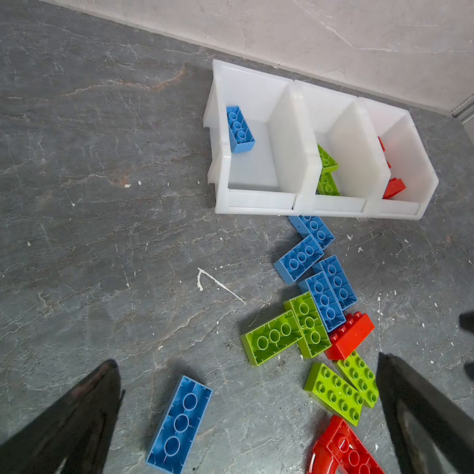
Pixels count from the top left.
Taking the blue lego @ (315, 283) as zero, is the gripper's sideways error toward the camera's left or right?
left
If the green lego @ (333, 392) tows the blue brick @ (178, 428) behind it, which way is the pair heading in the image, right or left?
right
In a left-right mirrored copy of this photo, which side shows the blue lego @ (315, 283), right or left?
left
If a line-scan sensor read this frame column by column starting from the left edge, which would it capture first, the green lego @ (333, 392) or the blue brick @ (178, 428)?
the blue brick
